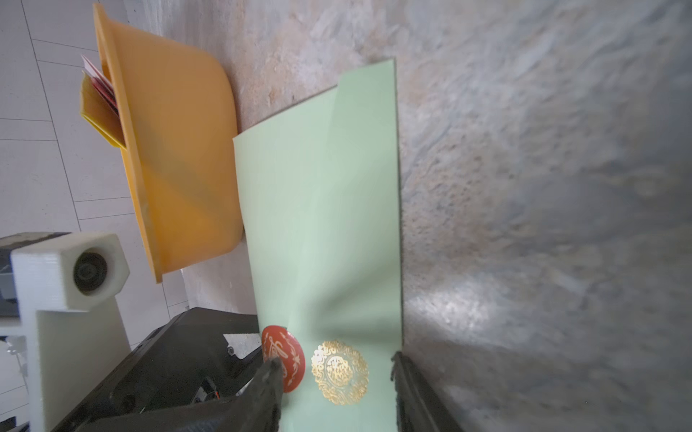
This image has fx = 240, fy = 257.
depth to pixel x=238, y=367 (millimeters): 180
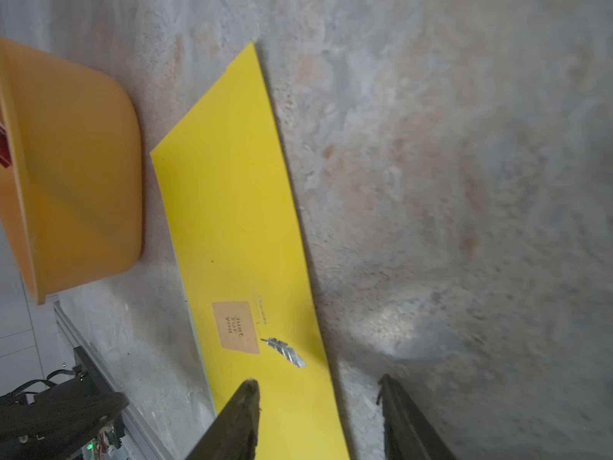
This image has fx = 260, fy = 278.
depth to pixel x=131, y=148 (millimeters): 188
